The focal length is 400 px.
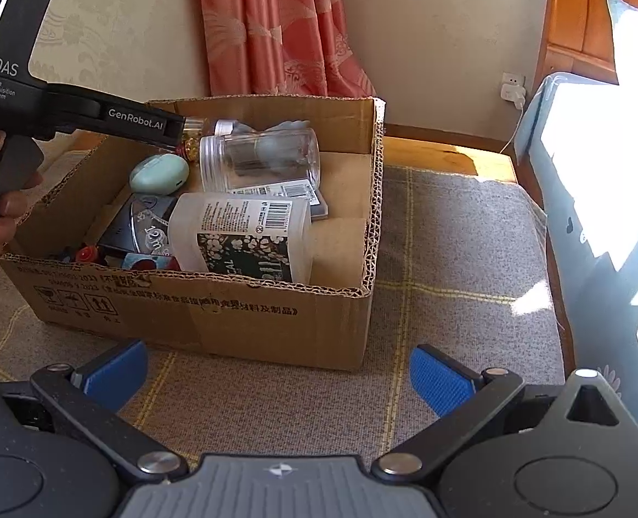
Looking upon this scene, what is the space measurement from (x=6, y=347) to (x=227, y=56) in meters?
0.76

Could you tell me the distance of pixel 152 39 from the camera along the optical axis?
623 mm

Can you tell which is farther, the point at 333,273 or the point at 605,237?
the point at 605,237

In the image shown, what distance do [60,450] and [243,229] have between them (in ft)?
0.60

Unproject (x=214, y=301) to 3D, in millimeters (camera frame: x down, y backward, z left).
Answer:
(22, -208, 54)

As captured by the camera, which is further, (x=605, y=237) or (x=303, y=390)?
(x=605, y=237)

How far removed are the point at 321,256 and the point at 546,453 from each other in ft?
0.80

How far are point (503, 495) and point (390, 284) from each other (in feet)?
0.83

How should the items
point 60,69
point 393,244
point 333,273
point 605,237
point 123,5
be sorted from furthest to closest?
point 605,237 > point 123,5 > point 60,69 > point 393,244 > point 333,273

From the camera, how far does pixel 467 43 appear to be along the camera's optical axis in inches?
46.30

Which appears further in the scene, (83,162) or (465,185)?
(465,185)

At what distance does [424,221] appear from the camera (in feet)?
1.14

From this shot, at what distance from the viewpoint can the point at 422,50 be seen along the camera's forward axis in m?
1.23

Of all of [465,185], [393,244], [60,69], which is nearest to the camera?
[393,244]

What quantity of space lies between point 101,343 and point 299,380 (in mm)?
145

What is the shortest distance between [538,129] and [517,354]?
1085 millimetres

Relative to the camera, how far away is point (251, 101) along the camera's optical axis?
1.244 feet

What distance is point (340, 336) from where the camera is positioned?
0.703 ft

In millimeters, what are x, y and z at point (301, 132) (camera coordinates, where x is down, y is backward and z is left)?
(-114, -356, 14)

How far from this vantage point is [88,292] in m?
0.22

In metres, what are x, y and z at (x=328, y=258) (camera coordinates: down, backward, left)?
(0.000, -0.293, -0.007)

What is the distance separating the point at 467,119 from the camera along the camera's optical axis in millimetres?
1377

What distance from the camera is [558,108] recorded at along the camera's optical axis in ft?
3.06
